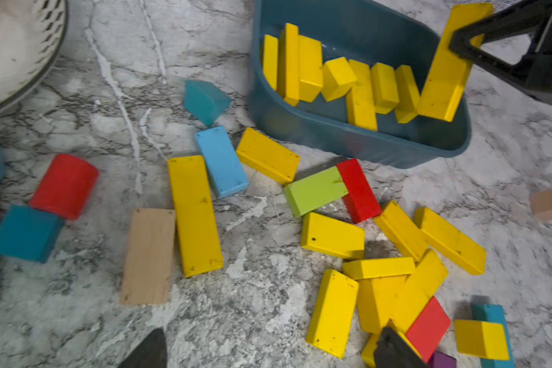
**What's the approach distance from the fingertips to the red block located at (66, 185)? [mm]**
Roughly 104 mm ahead of the tips.

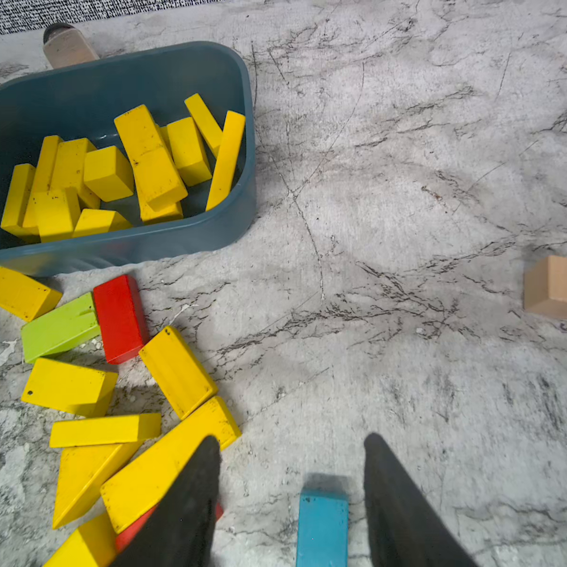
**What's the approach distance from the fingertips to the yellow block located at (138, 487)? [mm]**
Roughly 64 mm ahead of the tips.

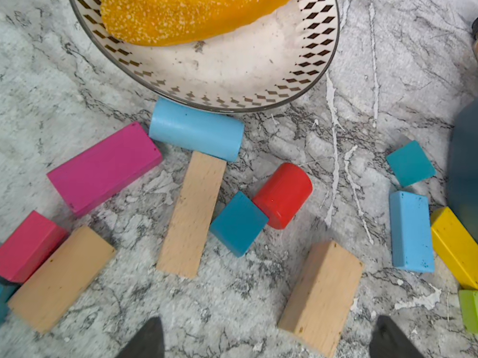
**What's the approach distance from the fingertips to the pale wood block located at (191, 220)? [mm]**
Roughly 99 mm ahead of the tips.

